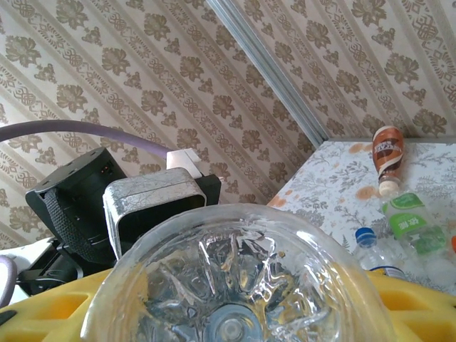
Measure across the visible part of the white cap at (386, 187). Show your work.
Physical span: about 3.2 cm
Edge pixels: (379, 190), (396, 184)
Span in the image = sqrt((396 - 379)^2 + (190 - 184)^2) = 18 px
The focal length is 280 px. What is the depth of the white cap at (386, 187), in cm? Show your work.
Distance = focal length * physical span / span in the image = 280 * 3.2 / 18 = 49.8 cm
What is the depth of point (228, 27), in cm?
78.0
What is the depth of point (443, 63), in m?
0.467
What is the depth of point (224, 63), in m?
0.793
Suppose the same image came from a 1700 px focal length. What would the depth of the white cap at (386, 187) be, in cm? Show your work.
Distance = focal length * physical span / span in the image = 1700 * 3.2 / 18 = 302.2 cm
